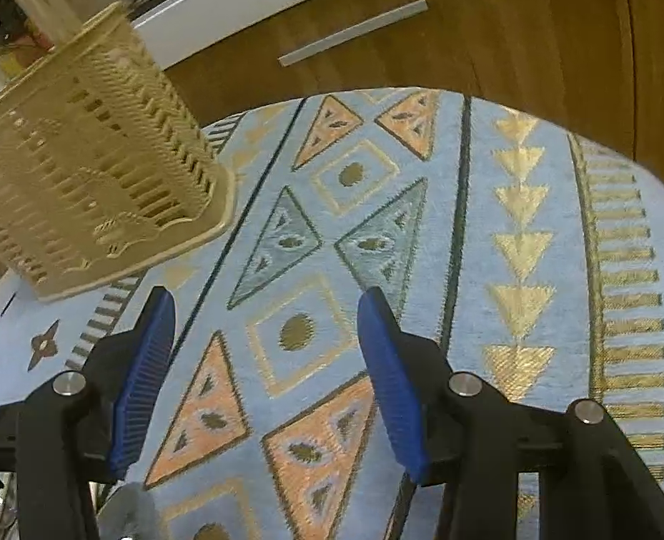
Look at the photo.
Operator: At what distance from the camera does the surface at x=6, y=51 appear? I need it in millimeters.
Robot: Approximately 599 millimeters.
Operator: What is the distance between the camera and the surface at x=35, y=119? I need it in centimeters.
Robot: Approximately 18.4 centimeters.
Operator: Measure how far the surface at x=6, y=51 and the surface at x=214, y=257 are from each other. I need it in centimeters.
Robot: Approximately 77.0 centimeters.
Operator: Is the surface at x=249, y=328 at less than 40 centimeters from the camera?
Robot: Yes.
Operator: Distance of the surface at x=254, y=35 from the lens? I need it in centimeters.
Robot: Approximately 34.8 centimeters.
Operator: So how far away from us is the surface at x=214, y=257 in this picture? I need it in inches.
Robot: Approximately 10.0 inches.
